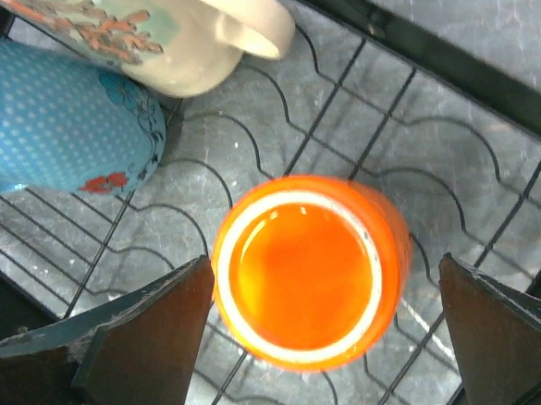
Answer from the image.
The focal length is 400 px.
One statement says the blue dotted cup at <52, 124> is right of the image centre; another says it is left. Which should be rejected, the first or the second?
the first
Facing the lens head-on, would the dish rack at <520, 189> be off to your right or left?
left
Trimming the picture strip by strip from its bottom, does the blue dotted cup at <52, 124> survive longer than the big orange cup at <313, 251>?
yes
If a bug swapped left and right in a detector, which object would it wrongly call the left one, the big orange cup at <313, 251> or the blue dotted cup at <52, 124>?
the big orange cup
